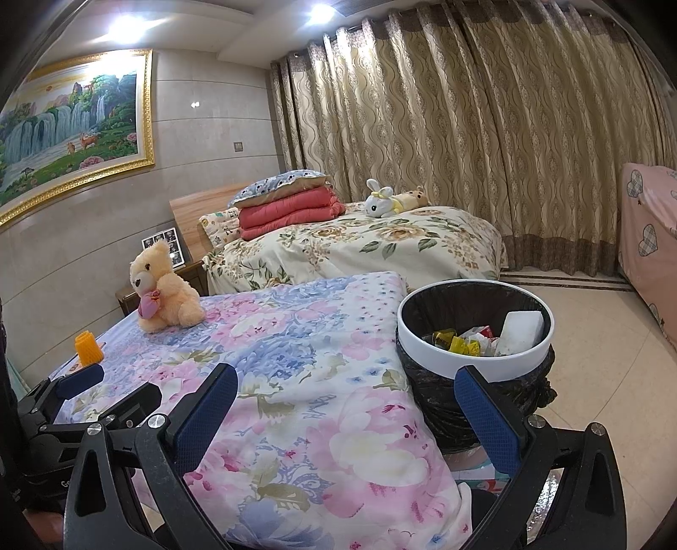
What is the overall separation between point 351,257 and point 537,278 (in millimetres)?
1352

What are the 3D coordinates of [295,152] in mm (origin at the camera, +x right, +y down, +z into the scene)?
(-441, -1246, 2094)

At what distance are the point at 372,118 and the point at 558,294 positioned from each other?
1.793m

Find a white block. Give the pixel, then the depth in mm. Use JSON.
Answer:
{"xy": [522, 332], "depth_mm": 244}

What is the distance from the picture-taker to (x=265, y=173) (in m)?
2.144

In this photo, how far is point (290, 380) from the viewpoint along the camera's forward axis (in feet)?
0.944

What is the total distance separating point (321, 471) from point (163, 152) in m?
2.010

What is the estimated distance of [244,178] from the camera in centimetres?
195.2

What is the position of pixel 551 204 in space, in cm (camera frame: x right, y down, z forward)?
(139.6, -57.7, 127.8)

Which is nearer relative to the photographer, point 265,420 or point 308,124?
point 265,420

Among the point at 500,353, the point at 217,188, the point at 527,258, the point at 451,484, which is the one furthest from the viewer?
the point at 217,188

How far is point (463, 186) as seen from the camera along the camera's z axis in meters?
1.556

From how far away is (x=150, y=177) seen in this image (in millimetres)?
1257

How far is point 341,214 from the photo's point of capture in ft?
5.281

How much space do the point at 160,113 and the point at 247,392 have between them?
2.051 m

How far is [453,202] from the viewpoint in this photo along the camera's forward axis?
66.11 inches

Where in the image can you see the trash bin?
[427,338]

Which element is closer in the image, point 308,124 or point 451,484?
point 451,484

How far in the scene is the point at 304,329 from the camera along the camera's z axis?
0.397m
